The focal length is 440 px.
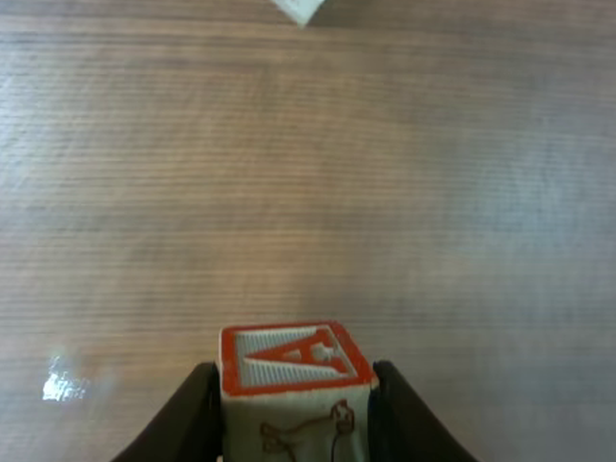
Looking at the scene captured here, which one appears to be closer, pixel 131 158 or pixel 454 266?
pixel 131 158

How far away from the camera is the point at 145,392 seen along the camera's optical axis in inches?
5.86

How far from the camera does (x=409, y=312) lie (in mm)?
157

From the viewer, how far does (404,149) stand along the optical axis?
0.143 meters

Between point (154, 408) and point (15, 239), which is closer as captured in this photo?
point (15, 239)

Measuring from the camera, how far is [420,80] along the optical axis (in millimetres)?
138

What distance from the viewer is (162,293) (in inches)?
5.57

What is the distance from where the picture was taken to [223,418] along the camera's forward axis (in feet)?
0.256

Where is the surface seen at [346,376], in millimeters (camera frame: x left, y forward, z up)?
(-7, 82, -27)

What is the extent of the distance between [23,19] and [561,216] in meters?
0.181

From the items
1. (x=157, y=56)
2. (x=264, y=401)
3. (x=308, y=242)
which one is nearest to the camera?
(x=264, y=401)

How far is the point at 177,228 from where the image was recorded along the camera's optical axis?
137 millimetres

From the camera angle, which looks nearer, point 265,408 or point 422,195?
point 265,408

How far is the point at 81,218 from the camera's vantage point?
132 mm

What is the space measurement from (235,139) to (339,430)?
8.9 cm

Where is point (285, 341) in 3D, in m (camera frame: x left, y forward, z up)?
(0.005, 0.095, -0.024)

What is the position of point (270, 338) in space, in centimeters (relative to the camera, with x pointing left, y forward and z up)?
(0.8, 9.6, -2.3)

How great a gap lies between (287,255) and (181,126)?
5.2 cm

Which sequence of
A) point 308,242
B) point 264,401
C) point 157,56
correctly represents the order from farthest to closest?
point 308,242 → point 157,56 → point 264,401

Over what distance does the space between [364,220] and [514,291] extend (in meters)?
0.064

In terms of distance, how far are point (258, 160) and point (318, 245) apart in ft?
0.111

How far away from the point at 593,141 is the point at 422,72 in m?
0.068

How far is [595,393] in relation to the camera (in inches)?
7.07
